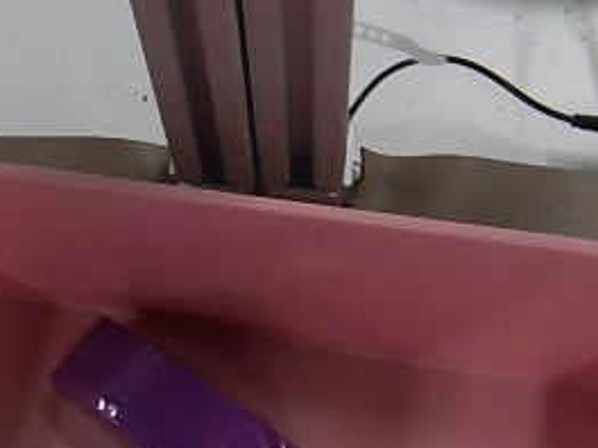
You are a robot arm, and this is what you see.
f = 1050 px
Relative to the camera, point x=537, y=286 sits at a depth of 31.7 cm.
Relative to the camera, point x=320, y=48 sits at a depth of 30.5 cm.
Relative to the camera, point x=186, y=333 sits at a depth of 39.3 cm.
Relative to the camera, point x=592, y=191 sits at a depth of 41.5 cm.
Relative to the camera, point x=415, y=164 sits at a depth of 42.0 cm.
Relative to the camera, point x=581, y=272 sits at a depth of 30.5 cm.
